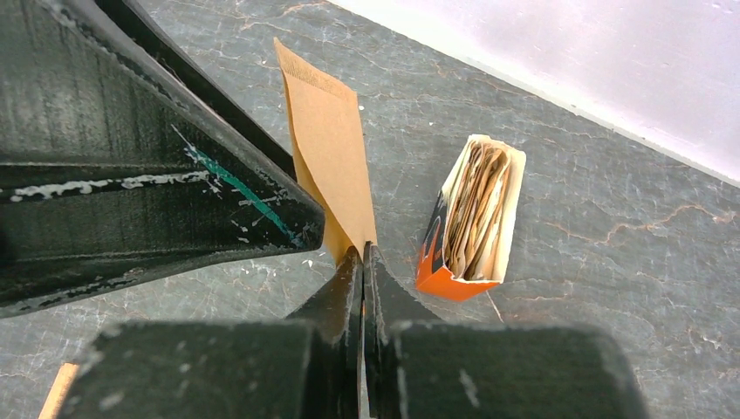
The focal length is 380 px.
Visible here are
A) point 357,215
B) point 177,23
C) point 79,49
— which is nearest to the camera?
point 79,49

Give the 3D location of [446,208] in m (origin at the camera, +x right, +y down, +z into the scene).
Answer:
(0.071, -0.002, 0.344)

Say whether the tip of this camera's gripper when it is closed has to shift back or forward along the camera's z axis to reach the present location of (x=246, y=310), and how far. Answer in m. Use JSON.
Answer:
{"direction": "forward", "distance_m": 0.268}

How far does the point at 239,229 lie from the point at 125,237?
2.5cm

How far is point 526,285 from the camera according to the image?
44.6cm

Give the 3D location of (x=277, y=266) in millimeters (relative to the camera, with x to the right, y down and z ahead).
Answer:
(-105, 65, 437)

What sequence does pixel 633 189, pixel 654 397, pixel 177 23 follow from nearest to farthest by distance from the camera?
1. pixel 654 397
2. pixel 633 189
3. pixel 177 23

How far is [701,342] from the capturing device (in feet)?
1.424

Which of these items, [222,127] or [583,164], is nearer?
[222,127]

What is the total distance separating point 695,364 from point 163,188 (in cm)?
56.9

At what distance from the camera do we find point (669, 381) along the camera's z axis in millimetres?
417

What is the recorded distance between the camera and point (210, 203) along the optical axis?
91mm

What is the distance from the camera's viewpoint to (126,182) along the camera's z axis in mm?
81

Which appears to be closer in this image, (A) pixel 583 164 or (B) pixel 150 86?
(B) pixel 150 86

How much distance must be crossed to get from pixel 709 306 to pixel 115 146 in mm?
607

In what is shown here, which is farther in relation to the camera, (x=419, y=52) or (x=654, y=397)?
(x=419, y=52)

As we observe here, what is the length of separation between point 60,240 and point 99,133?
25 millimetres

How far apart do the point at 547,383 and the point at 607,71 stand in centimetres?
58.7

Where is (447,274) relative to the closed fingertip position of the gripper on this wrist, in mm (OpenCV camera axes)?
(70, 38, 175)

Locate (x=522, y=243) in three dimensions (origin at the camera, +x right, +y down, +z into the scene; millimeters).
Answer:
(190, 40, 464)

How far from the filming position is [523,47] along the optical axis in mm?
525

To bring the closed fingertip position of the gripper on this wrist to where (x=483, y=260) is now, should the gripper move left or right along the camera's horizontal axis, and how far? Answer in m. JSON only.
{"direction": "right", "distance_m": 0.102}

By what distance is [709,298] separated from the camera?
45.3 centimetres

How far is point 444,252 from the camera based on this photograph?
0.330 metres

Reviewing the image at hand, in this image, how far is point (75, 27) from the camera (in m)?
0.064

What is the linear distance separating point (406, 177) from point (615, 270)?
281 mm

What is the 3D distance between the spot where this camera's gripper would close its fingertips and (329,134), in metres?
0.048
